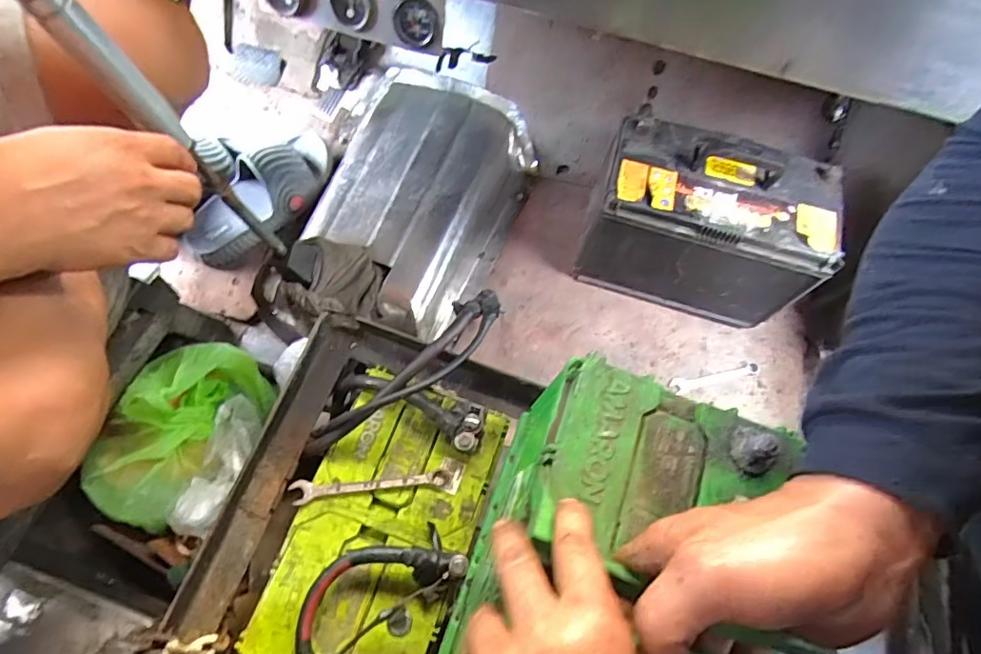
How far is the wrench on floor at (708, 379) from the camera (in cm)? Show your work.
Endpoints: (671, 389), (758, 369)
True size ≈ 14.0 cm
Apparent size = sqrt((758 - 671)^2 + (389 - 369)^2) = 89 px
Focal length ≈ 530 px
Distance from the camera = focal length * true size / apparent size = 530 * 14.0 / 89 = 83.4 cm
